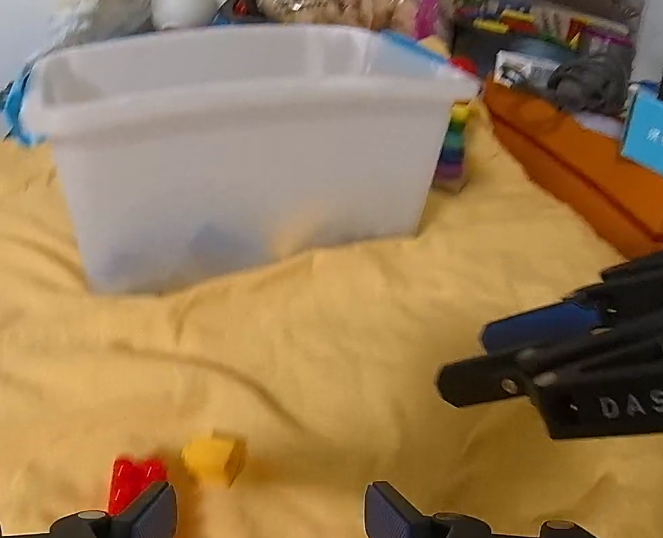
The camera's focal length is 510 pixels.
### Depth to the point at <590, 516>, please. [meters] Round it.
0.20 meters

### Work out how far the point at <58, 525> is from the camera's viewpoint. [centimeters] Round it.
8 centimeters

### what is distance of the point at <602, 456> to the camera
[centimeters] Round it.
23 centimeters

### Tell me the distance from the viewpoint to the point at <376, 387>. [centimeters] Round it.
26 centimeters

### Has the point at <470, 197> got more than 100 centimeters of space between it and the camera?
Nope

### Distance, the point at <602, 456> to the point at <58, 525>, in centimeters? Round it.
25 centimeters

